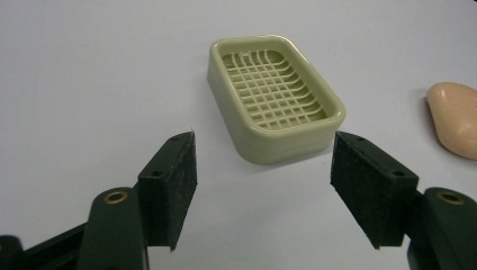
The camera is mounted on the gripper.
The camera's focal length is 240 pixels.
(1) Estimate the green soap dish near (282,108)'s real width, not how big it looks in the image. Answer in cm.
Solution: 8.9cm
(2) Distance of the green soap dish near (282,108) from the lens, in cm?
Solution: 20.1cm
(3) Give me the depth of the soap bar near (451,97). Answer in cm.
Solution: 22.7cm
